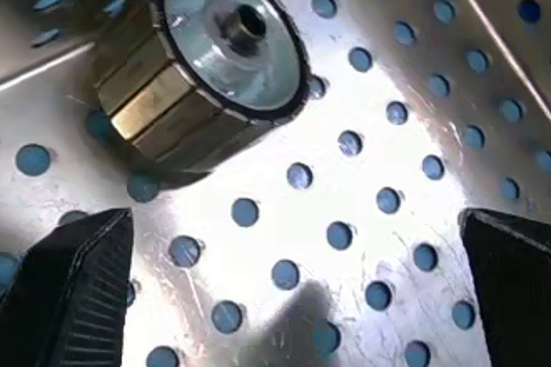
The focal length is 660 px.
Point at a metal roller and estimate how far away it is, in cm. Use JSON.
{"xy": [209, 104], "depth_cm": 11.7}
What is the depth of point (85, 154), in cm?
13.4
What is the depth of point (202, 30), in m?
0.121
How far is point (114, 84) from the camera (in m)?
0.125
